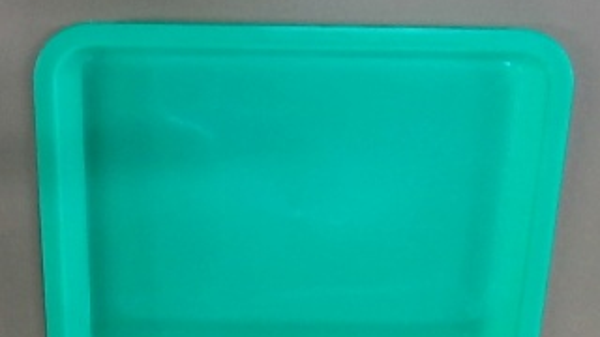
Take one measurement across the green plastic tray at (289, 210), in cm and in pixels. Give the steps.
Physical size ≈ 33.2 cm
Edge pixels: (42, 211), (554, 218)
Size in the image = √((554 - 42)² + (218 - 211)²) = 512 px
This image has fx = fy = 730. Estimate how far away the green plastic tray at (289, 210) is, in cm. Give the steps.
Distance = focal length · physical size / size in the image = 730 · 33.2 / 512 = 47.3 cm
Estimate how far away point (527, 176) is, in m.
0.470
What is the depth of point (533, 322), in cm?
48.6
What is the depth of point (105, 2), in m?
0.457
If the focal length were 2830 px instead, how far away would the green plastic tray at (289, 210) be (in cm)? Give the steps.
Distance = focal length · physical size / size in the image = 2830 · 33.2 / 512 = 183.5 cm
